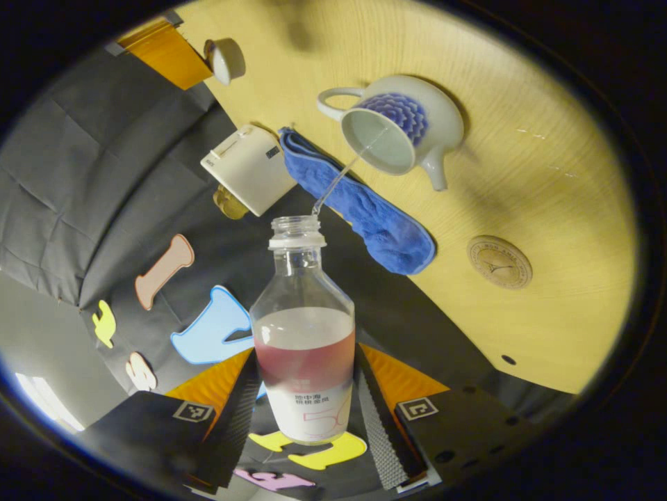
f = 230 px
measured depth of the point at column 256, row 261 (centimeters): 59.1
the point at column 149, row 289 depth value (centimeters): 56.8
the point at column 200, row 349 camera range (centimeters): 52.7
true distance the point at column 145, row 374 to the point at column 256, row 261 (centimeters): 72.1
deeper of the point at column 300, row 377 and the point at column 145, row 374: point at column 145, row 374
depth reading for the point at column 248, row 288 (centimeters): 57.2
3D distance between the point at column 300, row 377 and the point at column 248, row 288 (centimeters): 52.5
